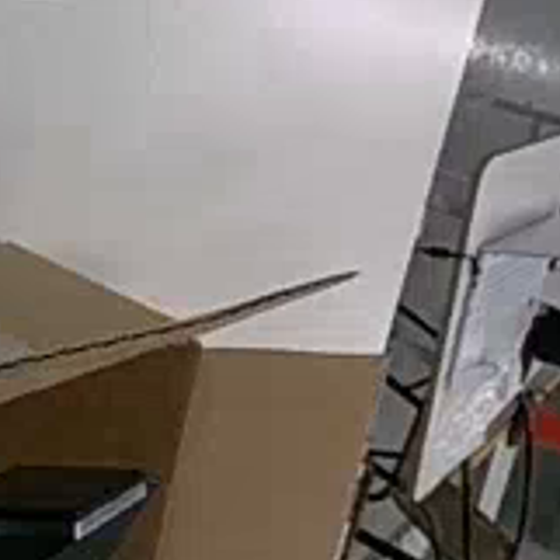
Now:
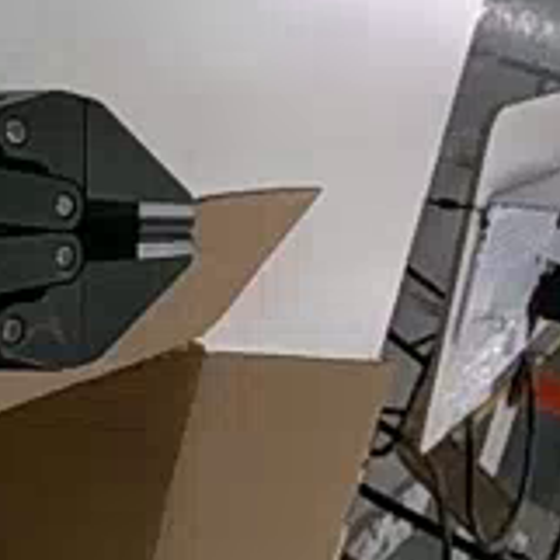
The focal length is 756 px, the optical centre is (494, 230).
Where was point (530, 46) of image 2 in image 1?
[524, 87]
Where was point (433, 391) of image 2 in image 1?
[426, 438]
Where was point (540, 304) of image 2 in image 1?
[535, 345]
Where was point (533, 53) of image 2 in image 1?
[527, 94]
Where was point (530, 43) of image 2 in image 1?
[523, 83]
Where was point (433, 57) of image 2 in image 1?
[415, 121]
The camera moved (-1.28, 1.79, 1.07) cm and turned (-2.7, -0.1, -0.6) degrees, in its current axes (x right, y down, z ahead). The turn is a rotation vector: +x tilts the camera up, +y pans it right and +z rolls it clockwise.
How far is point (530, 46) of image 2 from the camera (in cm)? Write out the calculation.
Match in image 1: (524, 87)
Lens distortion: small
With the camera's turn undone = (524, 87) rotated by (2.7, 0.1, 0.6) degrees = (527, 50)
Shift in y = 50 - 46 = 4 px, too small to triangulate
Depth by eye ≈ 320.0 cm
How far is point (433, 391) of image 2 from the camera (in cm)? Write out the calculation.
Match in image 1: (426, 438)
Lens distortion: small
With the camera's turn undone = (426, 438) rotated by (2.7, 0.1, 0.6) degrees = (426, 399)
Shift in y = 399 - 391 = 8 px, too small to triangulate
Depth by eye ≈ 117.8 cm
